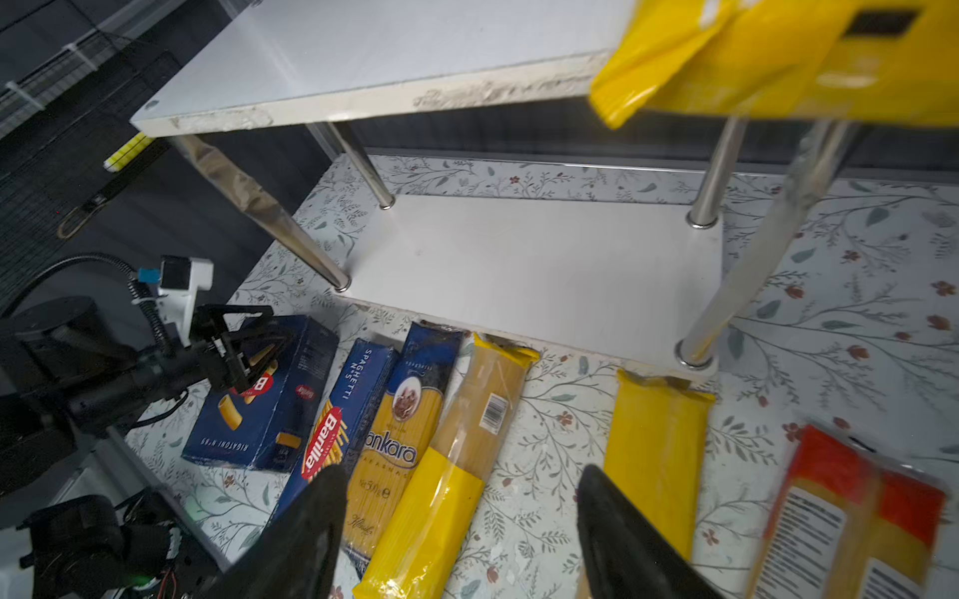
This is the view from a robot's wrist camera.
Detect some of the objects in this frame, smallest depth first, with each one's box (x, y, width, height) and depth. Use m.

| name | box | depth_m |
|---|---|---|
| yellow pasta package | [745, 425, 134, 174] | 0.270 |
| yellow pasta package | [603, 370, 112, 190] | 0.323 |
| yellow pasta package | [354, 336, 185, 263] | 0.335 |
| white shelf rack | [132, 0, 716, 380] | 0.371 |
| yellow pasta package | [343, 323, 120, 254] | 0.420 |
| dark blue pasta box | [272, 339, 127, 179] | 0.427 |
| dark blue pasta box | [182, 315, 156, 157] | 0.427 |

